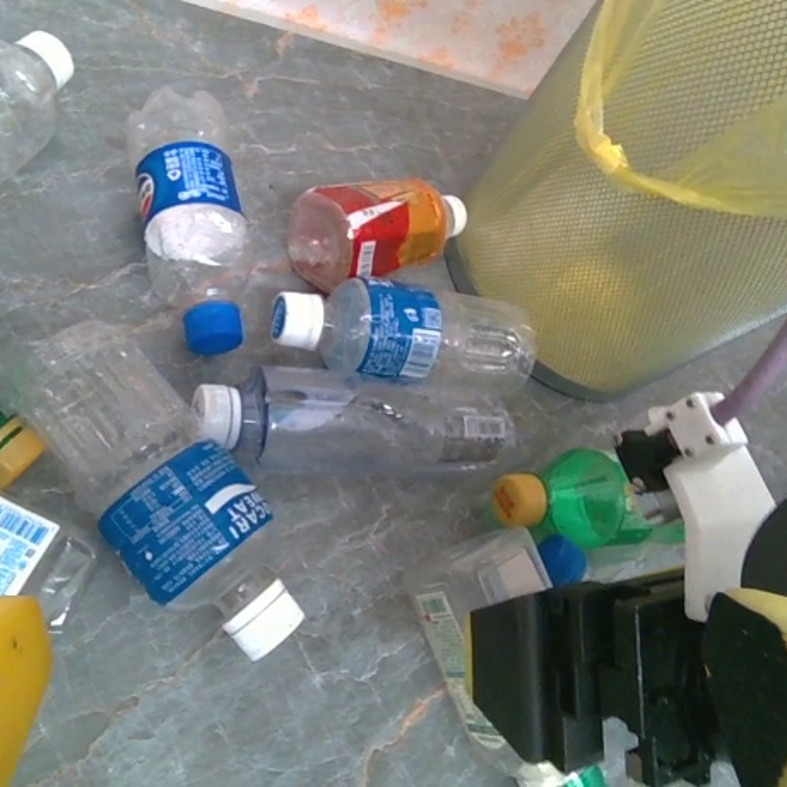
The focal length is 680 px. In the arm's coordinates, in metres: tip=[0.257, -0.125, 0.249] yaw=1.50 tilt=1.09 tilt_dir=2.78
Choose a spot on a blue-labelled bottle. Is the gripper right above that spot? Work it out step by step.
Blue-labelled bottle: at (177, 514)
Going straight down, the gripper lands at: (99, 741)
Gap right in the image ~ 0.005 m
Gap up in the image ~ 0.078 m
Image right, in the arm's axes = (cos(yaw), sin(yaw)) = (cos(1.50), sin(1.50)) = (0.071, 0.997)
Image up, in the arm's axes = (-sin(yaw), cos(yaw)) = (-0.997, 0.071)
Move = gap right * image right + gap up * image up = 0.005 * (0.071, 0.997) + 0.078 * (-0.997, 0.071) = (-0.077, 0.011) m
New position = tip + move = (0.257, -0.125) + (-0.077, 0.011) = (0.180, -0.114) m
Length of the move = sqrt((-0.077)**2 + 0.011**2) = 0.078 m
Lined up (within 0.02 m)? 0.078 >= 0.02, so no
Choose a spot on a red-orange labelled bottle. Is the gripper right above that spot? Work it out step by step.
Red-orange labelled bottle: at (372, 233)
Going straight down, the gripper lands at: (99, 741)
Gap right in the image ~ 0.092 m
Gap up in the image ~ 0.268 m
Image right, in the arm's axes = (cos(yaw), sin(yaw)) = (cos(1.50), sin(1.50)) = (0.071, 0.997)
Image up, in the arm's axes = (-sin(yaw), cos(yaw)) = (-0.997, 0.071)
Move = gap right * image right + gap up * image up = 0.092 * (0.071, 0.997) + 0.268 * (-0.997, 0.071) = (-0.261, 0.111) m
New position = tip + move = (0.257, -0.125) + (-0.261, 0.111) = (-0.004, -0.014) m
Length of the move = sqrt((-0.261)**2 + 0.111**2) = 0.284 m
Lined up (within 0.02 m)? 0.284 >= 0.02, so no
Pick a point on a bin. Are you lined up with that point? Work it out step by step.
Bin: at (714, 189)
Going straight down, the gripper lands at: (99, 741)
Gap right in the image ~ 0.207 m
Gap up in the image ~ 0.231 m
Image right, in the arm's axes = (cos(yaw), sin(yaw)) = (cos(1.50), sin(1.50)) = (0.071, 0.997)
Image up, in the arm's axes = (-sin(yaw), cos(yaw)) = (-0.997, 0.071)
Move = gap right * image right + gap up * image up = 0.207 * (0.071, 0.997) + 0.231 * (-0.997, 0.071) = (-0.216, 0.223) m
New position = tip + move = (0.257, -0.125) + (-0.216, 0.223) = (0.041, 0.098) m
Length of the move = sqrt((-0.216)**2 + 0.223**2) = 0.310 m
Lined up (within 0.02 m)? 0.310 >= 0.02, so no
